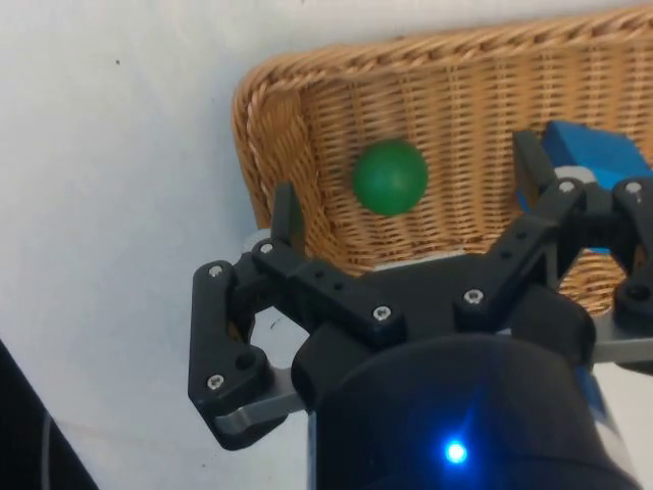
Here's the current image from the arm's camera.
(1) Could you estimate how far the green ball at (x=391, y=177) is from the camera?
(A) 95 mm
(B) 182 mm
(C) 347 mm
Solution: C
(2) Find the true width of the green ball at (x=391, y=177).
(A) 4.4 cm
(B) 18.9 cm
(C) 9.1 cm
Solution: A
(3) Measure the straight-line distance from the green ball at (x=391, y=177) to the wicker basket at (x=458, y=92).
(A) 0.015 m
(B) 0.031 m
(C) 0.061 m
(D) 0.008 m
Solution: C
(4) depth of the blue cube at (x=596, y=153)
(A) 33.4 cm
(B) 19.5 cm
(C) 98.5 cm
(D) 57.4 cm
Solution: A
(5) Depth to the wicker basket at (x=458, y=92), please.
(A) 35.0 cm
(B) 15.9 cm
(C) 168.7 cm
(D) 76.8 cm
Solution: A
